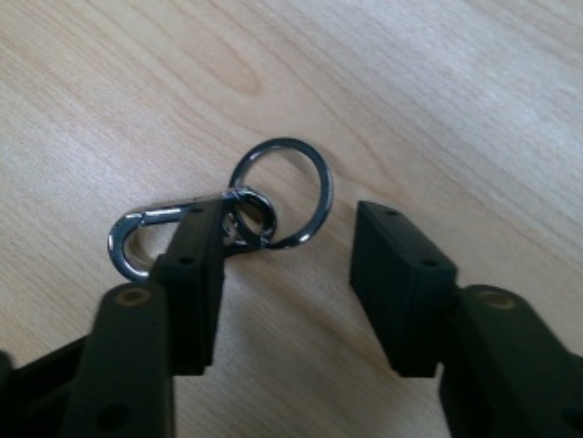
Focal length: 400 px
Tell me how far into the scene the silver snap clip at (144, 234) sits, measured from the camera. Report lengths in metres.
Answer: 0.115 metres
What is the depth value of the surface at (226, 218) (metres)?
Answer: 0.109 metres
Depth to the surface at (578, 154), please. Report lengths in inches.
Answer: 4.2 inches
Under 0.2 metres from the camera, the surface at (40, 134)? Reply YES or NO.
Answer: YES
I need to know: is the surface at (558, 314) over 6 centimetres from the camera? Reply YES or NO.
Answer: YES
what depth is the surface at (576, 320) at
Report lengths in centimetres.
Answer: 11.0 centimetres
